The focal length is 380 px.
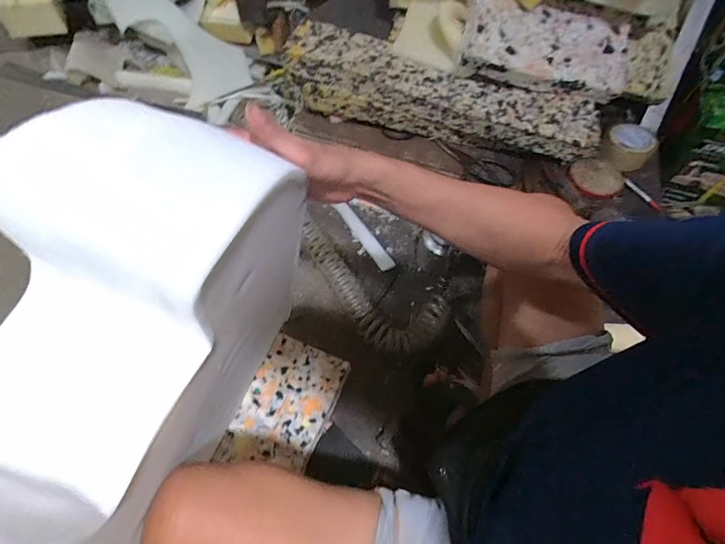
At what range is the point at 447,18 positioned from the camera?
76.9 cm

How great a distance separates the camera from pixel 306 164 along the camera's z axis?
0.326 metres

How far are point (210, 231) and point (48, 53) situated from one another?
1485 mm

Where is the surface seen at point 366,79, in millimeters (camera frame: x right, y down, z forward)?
(8, -407, 787)

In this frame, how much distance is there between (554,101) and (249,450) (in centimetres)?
90.2

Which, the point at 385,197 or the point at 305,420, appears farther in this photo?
the point at 305,420

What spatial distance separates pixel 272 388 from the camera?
725 millimetres

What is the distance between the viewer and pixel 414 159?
83.7 centimetres

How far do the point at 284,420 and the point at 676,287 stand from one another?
1.991ft

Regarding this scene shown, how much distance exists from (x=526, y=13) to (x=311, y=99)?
0.471m

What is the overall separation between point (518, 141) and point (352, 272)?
45.3 cm

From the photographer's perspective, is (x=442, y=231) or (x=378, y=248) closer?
(x=442, y=231)

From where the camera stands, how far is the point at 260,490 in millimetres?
377

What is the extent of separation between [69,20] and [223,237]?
54.03 inches

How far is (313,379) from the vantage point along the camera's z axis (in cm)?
73.4

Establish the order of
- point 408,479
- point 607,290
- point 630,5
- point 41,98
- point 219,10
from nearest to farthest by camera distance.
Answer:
point 607,290
point 408,479
point 630,5
point 219,10
point 41,98

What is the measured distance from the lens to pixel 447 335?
0.786 metres

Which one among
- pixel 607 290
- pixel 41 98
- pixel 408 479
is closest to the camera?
pixel 607 290

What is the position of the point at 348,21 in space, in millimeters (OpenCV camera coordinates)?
(-40, -707, 1051)

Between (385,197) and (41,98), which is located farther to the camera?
(41,98)

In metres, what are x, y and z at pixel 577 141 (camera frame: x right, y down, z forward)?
(0.431, -0.262, 0.767)

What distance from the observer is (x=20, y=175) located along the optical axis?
0.246 m

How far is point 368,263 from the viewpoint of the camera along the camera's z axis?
909 mm
